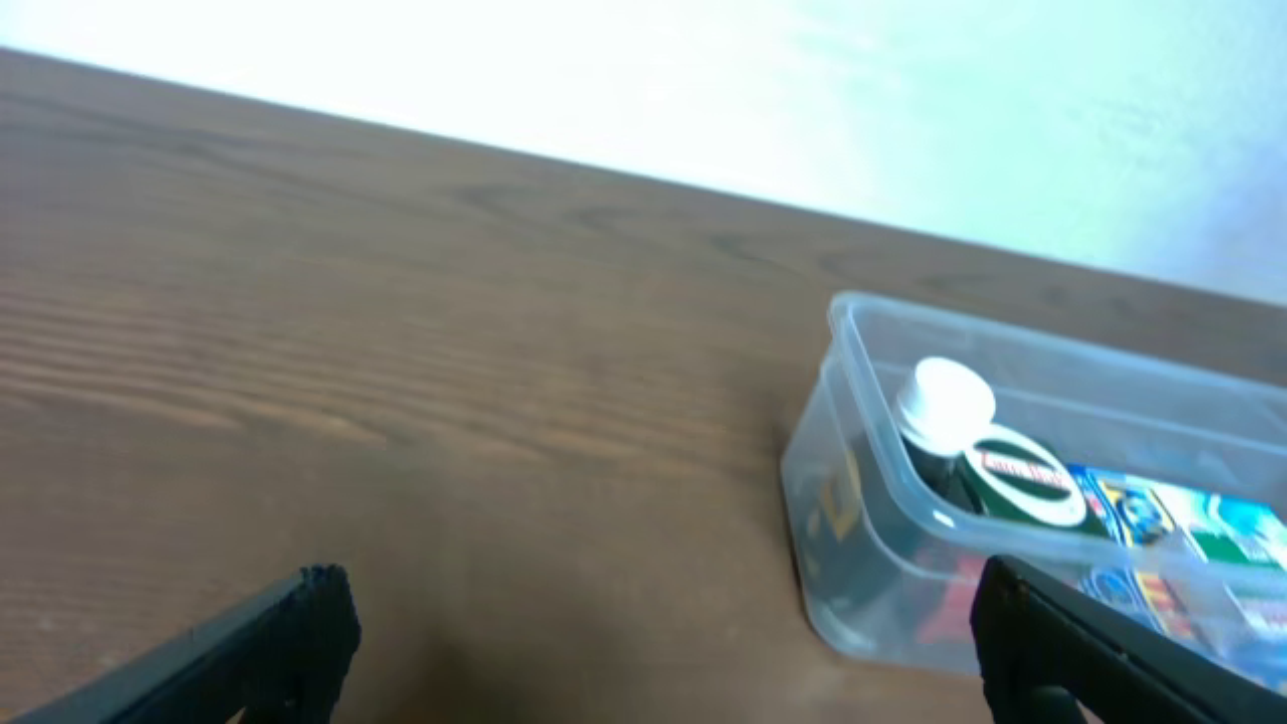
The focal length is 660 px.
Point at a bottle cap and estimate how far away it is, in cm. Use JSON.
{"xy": [946, 405], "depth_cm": 22.1}
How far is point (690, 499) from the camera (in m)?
0.31
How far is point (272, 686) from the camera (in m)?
0.08
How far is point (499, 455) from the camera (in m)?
0.30
